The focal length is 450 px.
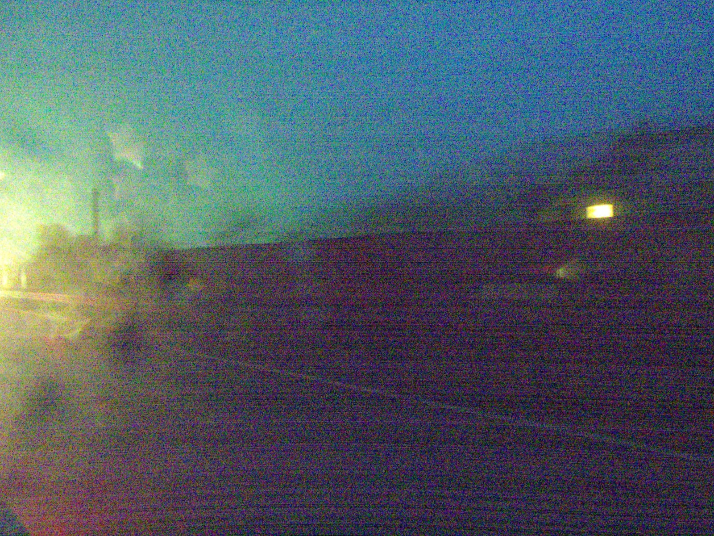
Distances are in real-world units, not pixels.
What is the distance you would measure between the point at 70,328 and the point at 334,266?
9.00 meters

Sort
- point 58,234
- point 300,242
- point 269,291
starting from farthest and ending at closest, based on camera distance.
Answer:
point 58,234 → point 269,291 → point 300,242

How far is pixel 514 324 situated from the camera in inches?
224

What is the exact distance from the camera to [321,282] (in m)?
9.13

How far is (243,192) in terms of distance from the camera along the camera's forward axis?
34.7ft

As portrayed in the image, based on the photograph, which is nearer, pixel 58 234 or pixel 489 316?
pixel 489 316

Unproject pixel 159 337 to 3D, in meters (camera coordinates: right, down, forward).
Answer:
(-4.97, 1.69, 10.96)

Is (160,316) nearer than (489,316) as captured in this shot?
No

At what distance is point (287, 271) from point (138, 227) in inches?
292

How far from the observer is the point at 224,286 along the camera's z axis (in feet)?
36.5

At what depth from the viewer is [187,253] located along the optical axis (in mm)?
12371

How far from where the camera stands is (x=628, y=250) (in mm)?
5869

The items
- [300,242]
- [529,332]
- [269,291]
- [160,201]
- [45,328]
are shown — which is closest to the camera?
[160,201]

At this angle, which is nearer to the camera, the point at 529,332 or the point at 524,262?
the point at 529,332

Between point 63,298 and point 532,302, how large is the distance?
52.6 feet

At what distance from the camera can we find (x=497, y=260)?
6898 millimetres

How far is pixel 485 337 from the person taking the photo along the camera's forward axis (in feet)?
19.4

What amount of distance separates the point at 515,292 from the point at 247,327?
21.2 ft

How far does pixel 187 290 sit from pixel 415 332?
8.13 meters

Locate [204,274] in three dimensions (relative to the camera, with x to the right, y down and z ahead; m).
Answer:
(-4.15, 0.17, 11.87)

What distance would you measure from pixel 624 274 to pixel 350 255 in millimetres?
4496

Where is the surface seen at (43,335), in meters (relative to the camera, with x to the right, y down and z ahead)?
(-8.14, 1.70, 11.11)

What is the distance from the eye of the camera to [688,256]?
18.0 ft
